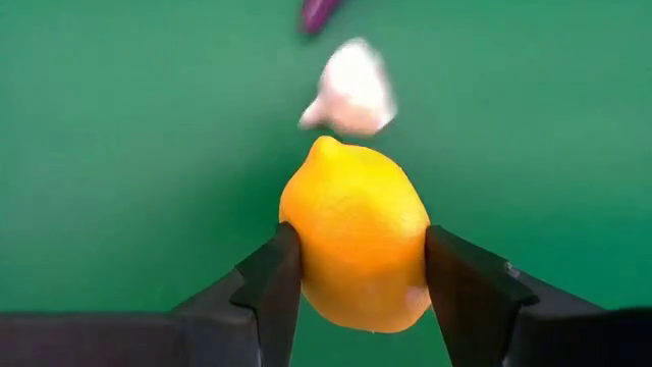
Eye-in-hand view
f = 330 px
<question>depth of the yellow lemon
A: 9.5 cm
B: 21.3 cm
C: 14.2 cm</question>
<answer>A</answer>
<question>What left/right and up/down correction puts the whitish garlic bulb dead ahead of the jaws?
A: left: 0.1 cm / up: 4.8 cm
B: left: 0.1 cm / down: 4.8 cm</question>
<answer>A</answer>
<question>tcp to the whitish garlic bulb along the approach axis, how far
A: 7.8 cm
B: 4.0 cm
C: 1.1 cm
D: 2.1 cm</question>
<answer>B</answer>
